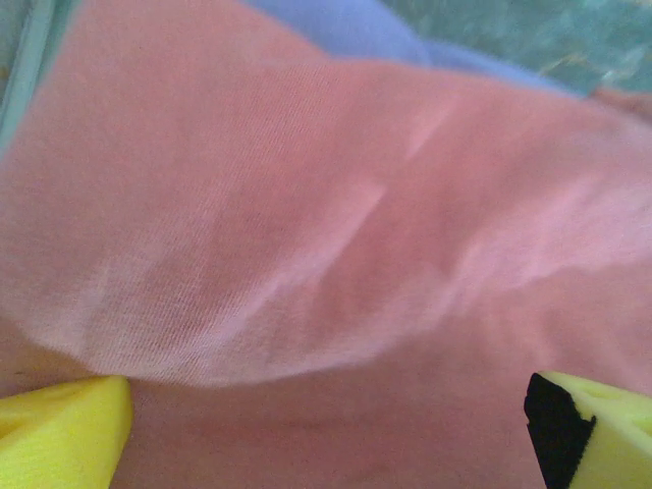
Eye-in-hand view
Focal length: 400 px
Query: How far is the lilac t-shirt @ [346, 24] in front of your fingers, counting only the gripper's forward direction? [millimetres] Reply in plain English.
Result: The forward distance from the fingertips along the gripper's pointing direction to the lilac t-shirt @ [346, 24] is 91 millimetres.
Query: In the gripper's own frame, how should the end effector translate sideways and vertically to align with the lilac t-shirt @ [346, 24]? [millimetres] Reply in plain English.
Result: The sideways and vertical offset from the gripper's axis to the lilac t-shirt @ [346, 24] is 7 millimetres right and 81 millimetres up.
